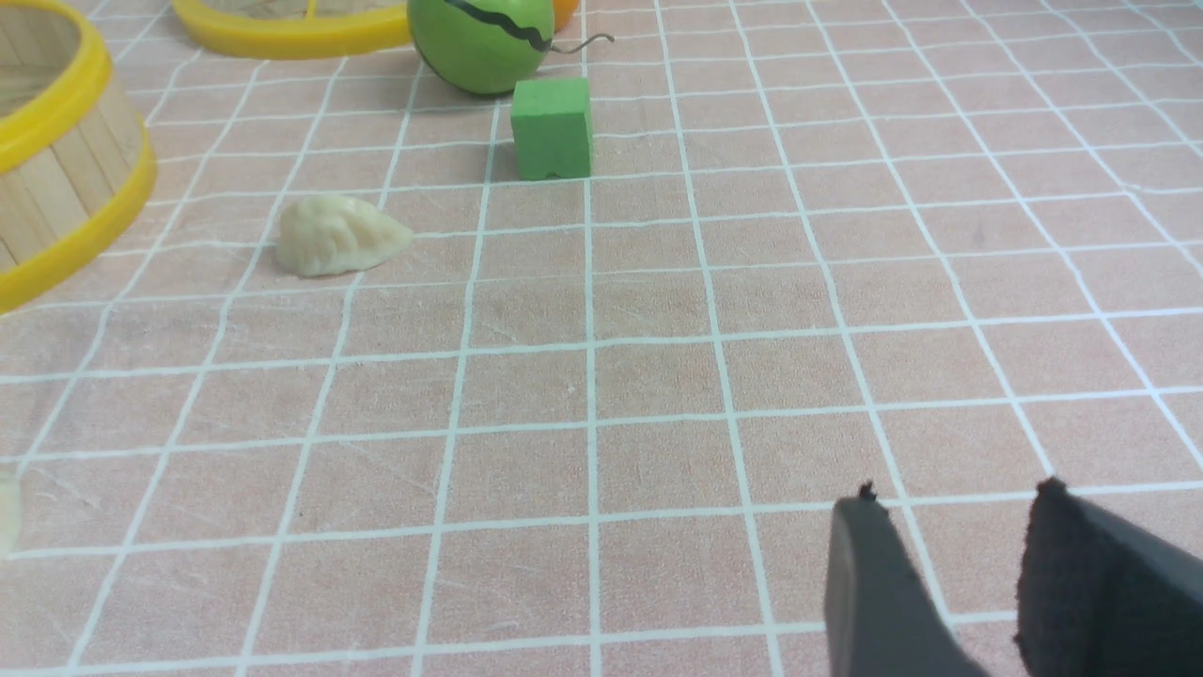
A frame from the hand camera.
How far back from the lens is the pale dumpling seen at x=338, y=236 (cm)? Estimated at 35.9 centimeters.
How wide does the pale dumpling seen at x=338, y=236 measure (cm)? 3.2 centimeters wide.
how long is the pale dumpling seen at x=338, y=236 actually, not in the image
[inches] Around 2.2 inches, longest side.
